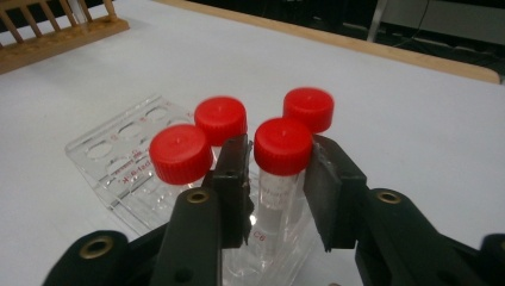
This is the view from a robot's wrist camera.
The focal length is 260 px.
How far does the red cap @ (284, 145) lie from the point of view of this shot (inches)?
Somewhere near 3.2 inches.
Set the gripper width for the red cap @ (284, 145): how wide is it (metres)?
Somewhere near 0.018 metres.
